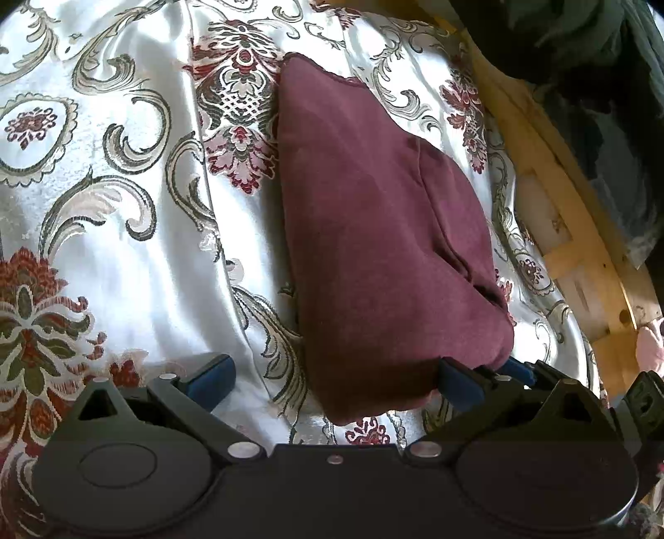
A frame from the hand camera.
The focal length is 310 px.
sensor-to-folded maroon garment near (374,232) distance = 7.2 in.
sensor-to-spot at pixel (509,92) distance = 17.8 in.
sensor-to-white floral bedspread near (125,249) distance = 5.2 in.
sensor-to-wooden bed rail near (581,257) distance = 16.5 in.
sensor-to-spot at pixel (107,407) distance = 2.8 in.
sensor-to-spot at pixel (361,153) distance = 9.1 in.
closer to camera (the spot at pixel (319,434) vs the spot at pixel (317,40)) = The spot at pixel (319,434).
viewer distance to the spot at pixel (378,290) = 6.5 in.
